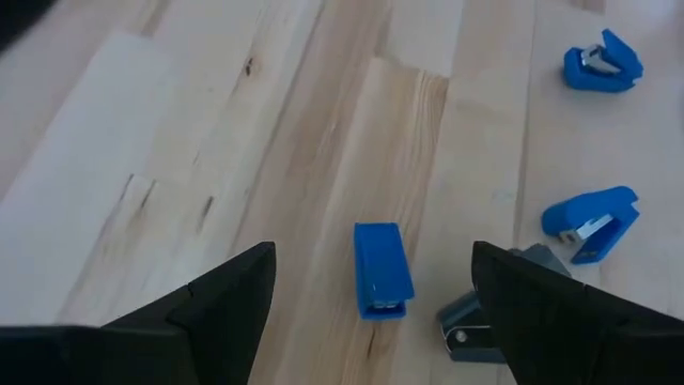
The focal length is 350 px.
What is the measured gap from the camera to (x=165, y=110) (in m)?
0.163

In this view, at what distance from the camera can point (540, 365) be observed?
0.248 ft

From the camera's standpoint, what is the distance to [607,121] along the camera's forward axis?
0.615 feet

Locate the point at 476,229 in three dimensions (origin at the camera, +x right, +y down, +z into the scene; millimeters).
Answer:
(61, 16, 160)

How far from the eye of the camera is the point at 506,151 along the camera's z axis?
0.175 meters

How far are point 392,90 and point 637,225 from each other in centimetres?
13.9

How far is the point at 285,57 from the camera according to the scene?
17.9cm

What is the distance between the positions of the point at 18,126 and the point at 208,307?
15.8 centimetres

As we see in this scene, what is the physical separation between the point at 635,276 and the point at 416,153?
118mm

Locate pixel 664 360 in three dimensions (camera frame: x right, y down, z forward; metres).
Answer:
(0.046, 0.024, 0.050)

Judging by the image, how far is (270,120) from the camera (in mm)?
167

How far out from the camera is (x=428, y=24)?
19.5cm

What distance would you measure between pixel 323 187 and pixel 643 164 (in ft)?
0.559

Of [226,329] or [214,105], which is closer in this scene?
[226,329]

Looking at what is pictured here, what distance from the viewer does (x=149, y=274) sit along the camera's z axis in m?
0.140

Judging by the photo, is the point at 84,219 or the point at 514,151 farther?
the point at 514,151

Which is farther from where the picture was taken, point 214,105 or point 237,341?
point 214,105

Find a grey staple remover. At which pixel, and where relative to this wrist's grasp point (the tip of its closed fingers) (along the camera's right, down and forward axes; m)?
[469, 322], offset (0.039, 0.030, 0.024)

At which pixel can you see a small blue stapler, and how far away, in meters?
(382, 271), 0.127 meters
